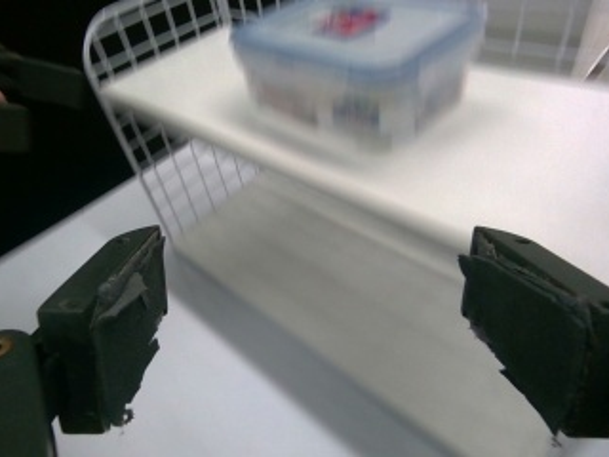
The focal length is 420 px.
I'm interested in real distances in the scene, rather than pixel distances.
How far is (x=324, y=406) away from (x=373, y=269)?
0.142 meters

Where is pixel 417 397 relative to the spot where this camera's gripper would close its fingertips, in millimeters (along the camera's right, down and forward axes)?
(85, 123, 211)

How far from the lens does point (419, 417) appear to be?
1.029 ft

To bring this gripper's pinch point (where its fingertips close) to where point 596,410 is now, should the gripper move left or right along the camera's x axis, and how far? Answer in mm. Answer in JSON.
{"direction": "right", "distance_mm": 47}

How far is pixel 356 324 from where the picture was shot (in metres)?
0.377

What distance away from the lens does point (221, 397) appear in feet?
1.163

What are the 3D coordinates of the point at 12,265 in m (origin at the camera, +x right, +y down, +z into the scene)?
(-0.377, 0.048, 0.507)

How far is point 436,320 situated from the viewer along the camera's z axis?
1.206ft

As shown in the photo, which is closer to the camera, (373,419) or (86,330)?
(86,330)

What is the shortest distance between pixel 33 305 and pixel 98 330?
486mm

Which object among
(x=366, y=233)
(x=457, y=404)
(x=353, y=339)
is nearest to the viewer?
(x=457, y=404)

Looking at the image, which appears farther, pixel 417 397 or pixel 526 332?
pixel 417 397

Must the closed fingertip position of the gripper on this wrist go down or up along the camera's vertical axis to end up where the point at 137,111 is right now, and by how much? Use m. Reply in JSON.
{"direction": "up", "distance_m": 0.102}

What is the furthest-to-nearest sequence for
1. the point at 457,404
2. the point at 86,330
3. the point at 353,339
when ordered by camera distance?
the point at 353,339
the point at 457,404
the point at 86,330

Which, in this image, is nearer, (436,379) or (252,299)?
(436,379)

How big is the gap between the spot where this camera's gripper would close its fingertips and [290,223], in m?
0.369

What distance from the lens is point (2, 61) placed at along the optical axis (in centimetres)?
24.8

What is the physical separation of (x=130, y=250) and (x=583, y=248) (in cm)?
19.5

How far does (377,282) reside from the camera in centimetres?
40.6

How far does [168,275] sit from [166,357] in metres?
0.106

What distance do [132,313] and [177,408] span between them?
31.6 centimetres

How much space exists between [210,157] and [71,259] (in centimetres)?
23.7

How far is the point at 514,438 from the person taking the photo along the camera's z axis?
0.967 feet

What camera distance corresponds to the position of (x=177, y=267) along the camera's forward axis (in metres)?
0.470

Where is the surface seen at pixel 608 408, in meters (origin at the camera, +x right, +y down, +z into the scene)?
(0.050, 0.030, 0.072)

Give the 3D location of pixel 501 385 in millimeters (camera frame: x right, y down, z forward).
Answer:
(148, 119, 321)

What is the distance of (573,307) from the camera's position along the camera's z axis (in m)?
0.071
